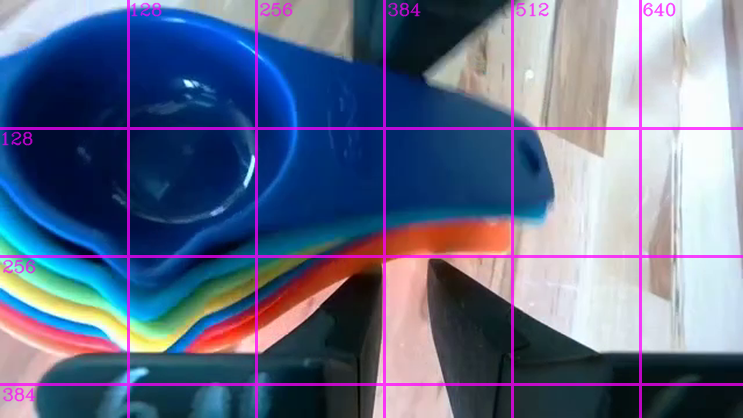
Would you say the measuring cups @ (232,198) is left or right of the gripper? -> left
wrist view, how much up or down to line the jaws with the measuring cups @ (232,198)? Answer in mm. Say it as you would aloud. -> up by thirty millimetres
